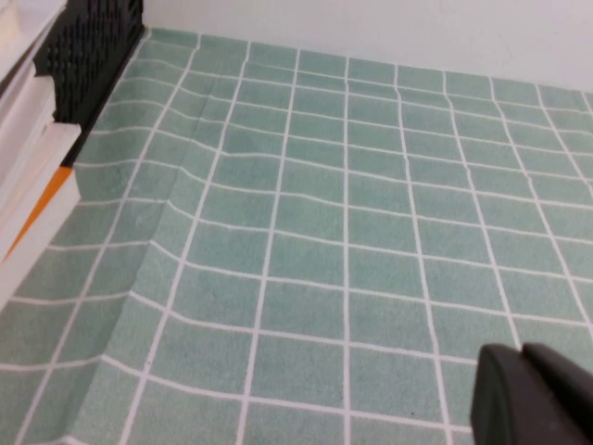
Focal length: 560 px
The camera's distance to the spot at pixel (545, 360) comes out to 10 cm.
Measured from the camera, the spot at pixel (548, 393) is 9 cm away.
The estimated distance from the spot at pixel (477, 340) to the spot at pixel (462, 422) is 5 cm.
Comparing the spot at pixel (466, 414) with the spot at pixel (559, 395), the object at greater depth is the spot at pixel (466, 414).
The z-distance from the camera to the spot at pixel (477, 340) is 31 cm.
